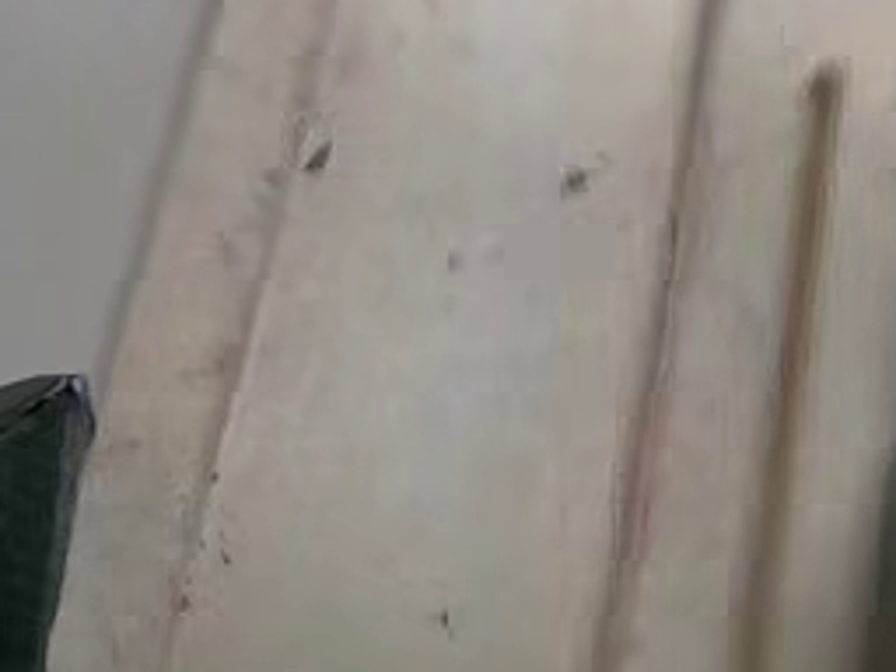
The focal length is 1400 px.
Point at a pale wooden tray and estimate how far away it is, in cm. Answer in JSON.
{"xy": [474, 530], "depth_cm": 11.0}
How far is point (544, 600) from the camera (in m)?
0.11
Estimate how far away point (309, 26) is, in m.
0.12
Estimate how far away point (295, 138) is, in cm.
11.9
